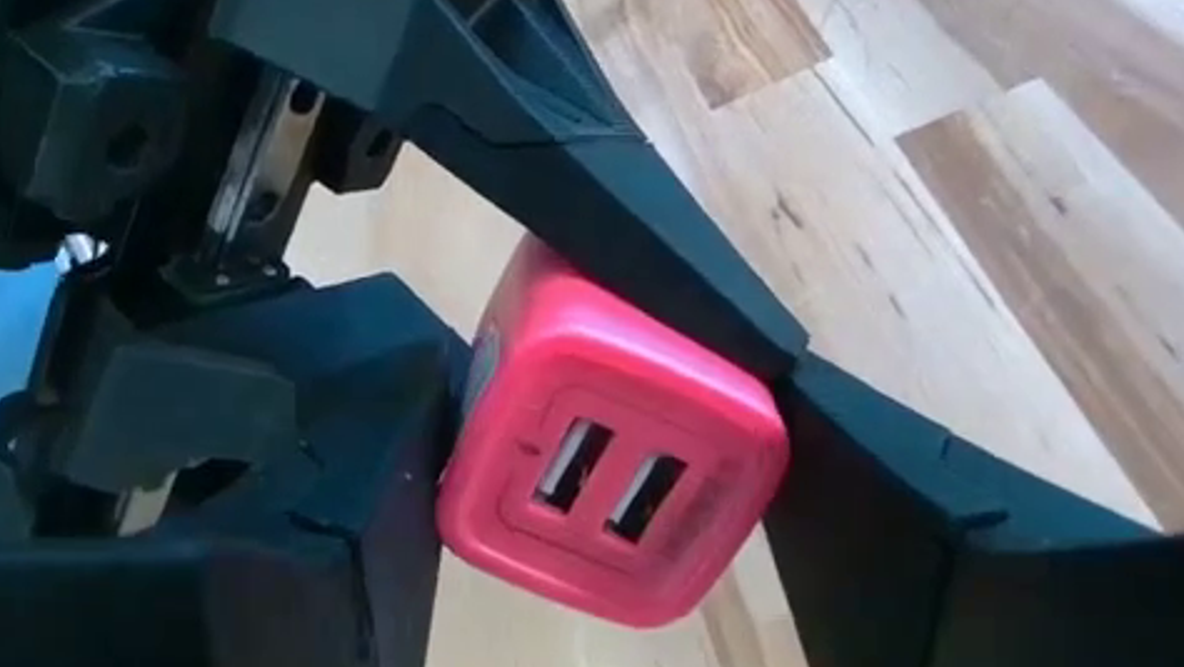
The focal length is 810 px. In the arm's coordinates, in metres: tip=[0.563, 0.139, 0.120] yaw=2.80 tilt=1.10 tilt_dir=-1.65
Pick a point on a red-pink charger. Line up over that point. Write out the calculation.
Red-pink charger: pixel (618, 465)
Spot straight below the gripper: (607, 361)
Error right in the image ≈ 0.007 m
Error up in the image ≈ -0.022 m
Image right, in the arm's axes = (cos(yaw), sin(yaw)) = (cos(2.80), sin(2.80)) = (-0.942, 0.335)
Image up, in the arm's axes = (-sin(yaw), cos(yaw)) = (-0.335, -0.942)
Move = error right × image right + error up × image up = 0.007 × (-0.942, 0.335) + (-0.022) × (-0.335, -0.942) = (0.001, 0.023) m
Target = tip + move = (0.563, 0.139) + (0.001, 0.023) = (0.564, 0.162) m
Length of the move = √(0.001² + 0.023²) = 0.023 m
Already lined up (within 0.02 m)? 0.023 ≥ 0.02, so no
